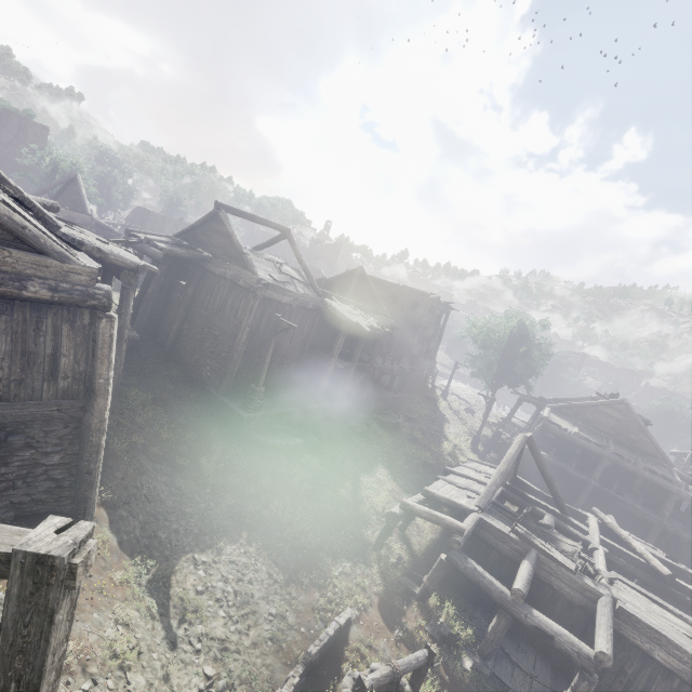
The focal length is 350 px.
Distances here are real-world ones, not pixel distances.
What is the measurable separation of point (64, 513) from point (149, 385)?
8.85 meters

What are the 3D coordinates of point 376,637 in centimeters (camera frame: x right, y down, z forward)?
(92, 873, 1037)

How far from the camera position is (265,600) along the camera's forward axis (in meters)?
9.99

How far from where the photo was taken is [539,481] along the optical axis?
2850 centimetres

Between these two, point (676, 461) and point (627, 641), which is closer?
point (627, 641)

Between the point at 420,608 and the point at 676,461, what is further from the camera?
the point at 676,461

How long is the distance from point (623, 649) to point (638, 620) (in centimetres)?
107

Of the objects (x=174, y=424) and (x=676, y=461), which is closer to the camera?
(x=174, y=424)

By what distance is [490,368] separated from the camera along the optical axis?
132 ft

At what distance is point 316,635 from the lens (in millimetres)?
9672

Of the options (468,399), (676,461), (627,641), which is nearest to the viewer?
(627,641)

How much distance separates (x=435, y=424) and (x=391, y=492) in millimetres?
13656

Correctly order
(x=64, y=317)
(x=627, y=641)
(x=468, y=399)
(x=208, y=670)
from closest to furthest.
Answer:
1. (x=64, y=317)
2. (x=208, y=670)
3. (x=627, y=641)
4. (x=468, y=399)

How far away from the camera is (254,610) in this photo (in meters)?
9.60

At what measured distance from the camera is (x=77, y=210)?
1173 inches

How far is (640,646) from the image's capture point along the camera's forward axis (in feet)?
34.9

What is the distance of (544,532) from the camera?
14.4m

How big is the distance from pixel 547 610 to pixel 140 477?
14530 millimetres

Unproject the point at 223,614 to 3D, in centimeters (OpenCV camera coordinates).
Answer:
(-323, 707, 910)

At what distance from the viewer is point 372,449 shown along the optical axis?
2141 cm

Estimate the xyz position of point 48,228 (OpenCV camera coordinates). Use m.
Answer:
(-6.48, -2.55, 7.52)

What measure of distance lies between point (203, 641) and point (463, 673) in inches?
304

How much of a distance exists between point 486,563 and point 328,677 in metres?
7.48
